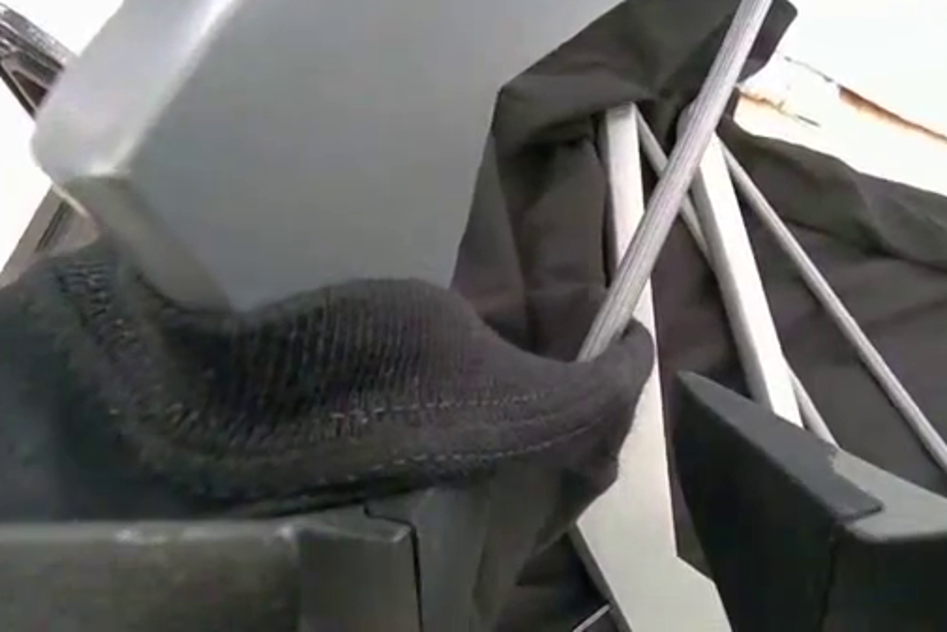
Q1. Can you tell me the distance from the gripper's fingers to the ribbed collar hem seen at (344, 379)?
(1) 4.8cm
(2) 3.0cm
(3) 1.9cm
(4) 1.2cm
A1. (1) 4.8cm

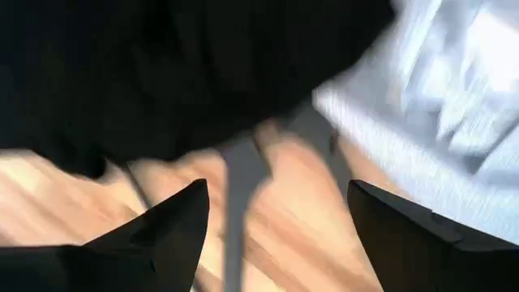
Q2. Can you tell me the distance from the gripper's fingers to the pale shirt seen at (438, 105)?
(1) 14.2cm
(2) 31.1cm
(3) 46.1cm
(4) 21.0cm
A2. (1) 14.2cm

